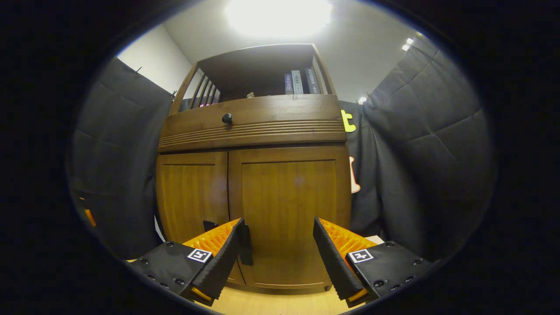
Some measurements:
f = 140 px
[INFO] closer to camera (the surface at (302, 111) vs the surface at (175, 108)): The surface at (302, 111).
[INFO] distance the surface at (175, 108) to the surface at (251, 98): 13 inches.
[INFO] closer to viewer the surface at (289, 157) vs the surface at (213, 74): The surface at (289, 157).
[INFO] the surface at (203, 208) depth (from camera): 12 inches.
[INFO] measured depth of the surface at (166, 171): 13 inches.
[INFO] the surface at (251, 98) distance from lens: 13 inches.
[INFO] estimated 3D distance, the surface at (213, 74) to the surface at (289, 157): 29 inches.
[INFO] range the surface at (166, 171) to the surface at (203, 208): 7 inches.
